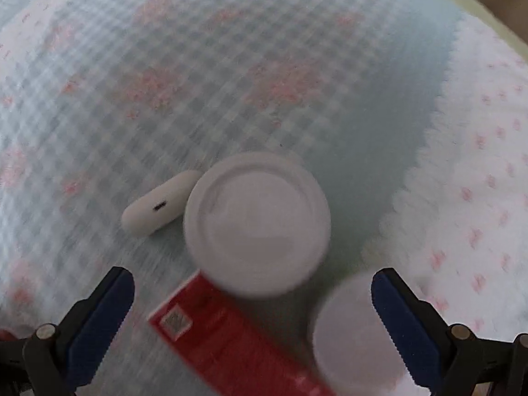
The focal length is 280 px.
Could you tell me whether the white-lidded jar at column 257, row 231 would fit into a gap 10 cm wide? yes
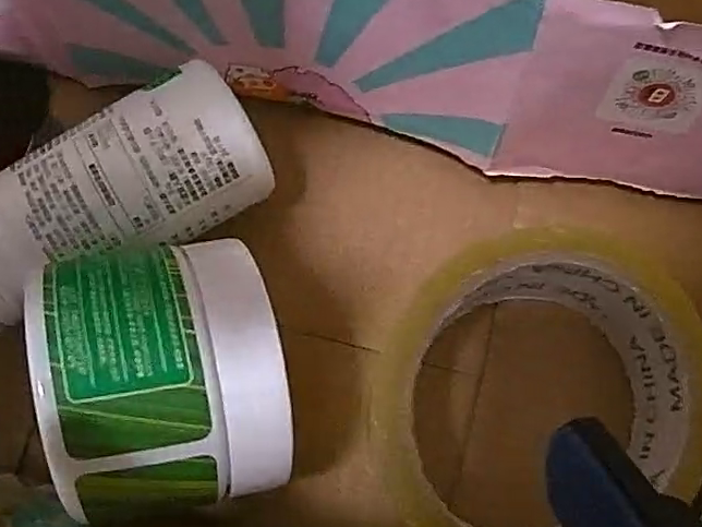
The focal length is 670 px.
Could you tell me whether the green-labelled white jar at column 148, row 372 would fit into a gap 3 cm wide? no
